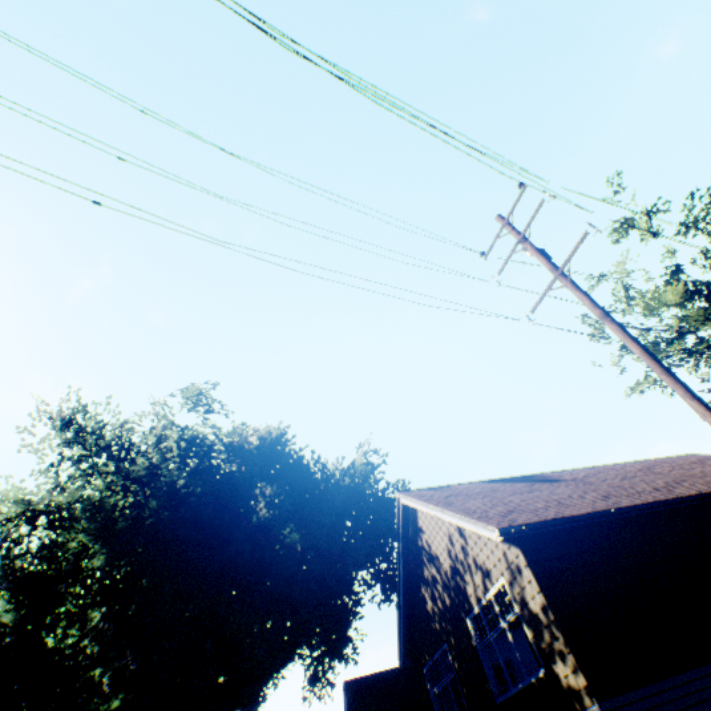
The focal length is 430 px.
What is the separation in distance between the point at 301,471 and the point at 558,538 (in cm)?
2517

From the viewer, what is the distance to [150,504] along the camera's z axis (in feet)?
94.2

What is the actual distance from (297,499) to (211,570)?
302 inches

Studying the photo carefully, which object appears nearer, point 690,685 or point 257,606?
point 690,685

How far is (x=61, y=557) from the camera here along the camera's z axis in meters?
24.3

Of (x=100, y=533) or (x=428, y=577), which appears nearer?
(x=428, y=577)

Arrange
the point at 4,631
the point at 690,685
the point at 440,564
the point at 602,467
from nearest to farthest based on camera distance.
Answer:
the point at 690,685
the point at 440,564
the point at 602,467
the point at 4,631

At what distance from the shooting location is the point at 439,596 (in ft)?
45.5

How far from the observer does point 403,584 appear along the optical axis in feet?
52.7

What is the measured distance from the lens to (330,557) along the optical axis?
32.5 m

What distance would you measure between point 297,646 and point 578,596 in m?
26.3

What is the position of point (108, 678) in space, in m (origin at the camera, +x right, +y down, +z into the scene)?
(-12.25, 16.29, 21.58)

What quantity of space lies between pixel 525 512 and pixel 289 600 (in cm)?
2429

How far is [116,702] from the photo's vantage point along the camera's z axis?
2193cm

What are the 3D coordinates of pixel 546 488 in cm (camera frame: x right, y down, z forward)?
(671, 473, 1428)

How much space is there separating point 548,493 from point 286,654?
25.5 metres

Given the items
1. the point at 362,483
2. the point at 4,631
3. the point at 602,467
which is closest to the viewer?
the point at 602,467

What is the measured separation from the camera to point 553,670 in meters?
8.56

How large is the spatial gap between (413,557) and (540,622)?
294 inches

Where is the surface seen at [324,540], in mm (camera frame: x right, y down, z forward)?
(-2151, 13900, 31259)

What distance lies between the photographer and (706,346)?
2297 cm

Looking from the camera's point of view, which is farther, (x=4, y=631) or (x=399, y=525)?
(x=4, y=631)

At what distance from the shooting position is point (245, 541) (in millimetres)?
28118
